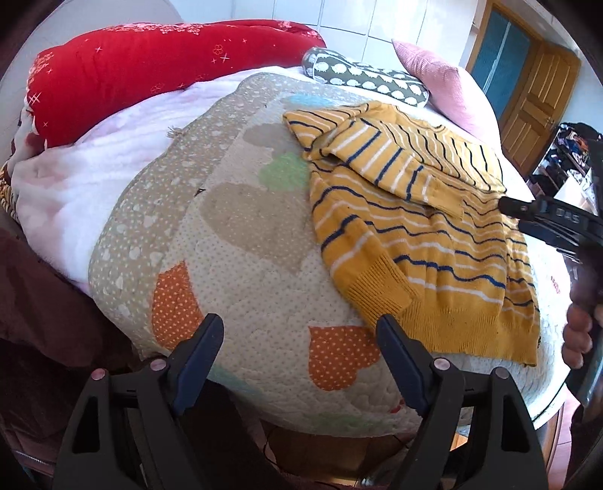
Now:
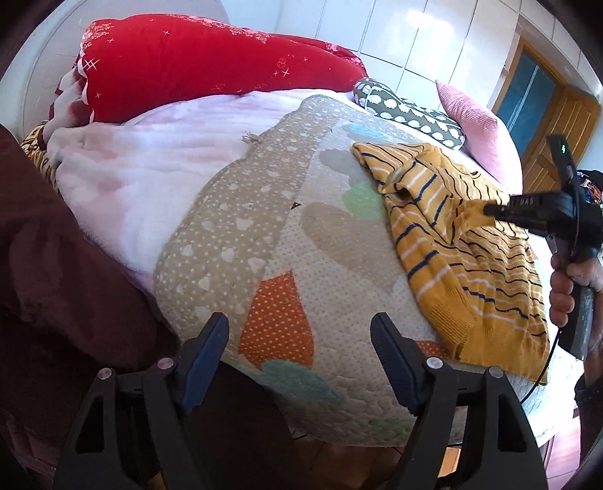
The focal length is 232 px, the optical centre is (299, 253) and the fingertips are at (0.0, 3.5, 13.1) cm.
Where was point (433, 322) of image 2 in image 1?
[353, 303]
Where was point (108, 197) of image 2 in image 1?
[53, 219]
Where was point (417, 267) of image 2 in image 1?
[331, 237]
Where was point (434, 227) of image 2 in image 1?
[377, 187]
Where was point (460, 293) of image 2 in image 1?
[388, 264]
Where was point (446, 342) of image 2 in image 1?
[371, 328]
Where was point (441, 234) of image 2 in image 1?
[386, 193]
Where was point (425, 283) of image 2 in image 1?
[340, 256]
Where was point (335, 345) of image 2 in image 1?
[230, 335]
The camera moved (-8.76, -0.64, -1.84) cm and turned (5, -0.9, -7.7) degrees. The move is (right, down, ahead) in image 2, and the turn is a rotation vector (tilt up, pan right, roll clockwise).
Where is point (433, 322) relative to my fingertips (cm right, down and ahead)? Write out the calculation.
In image 1: (353, 303)
Lens distortion: too large to triangulate
Depth ≈ 18.3 cm
Right of the camera ≈ 12.5 cm
Down from the camera ≈ 6.4 cm
From the fingertips = (right, down, depth) − fingertips = (12.5, 6.4, 18.3) − (0.0, 3.5, 13.1) = (12.5, 2.9, 5.2) cm
Between the fingers? no
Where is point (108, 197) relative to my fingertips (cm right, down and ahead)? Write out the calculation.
In image 1: (53, 219)
Lens distortion: too large to triangulate
Depth ≈ 19.3 cm
Right of the camera ≈ -22.0 cm
Down from the camera ≈ -6.4 cm
From the fingertips = (right, down, depth) − fingertips = (-22.0, -6.4, 19.3) − (0.0, 3.5, 13.1) = (-22.0, -9.9, 6.2) cm
Between the fingers? no
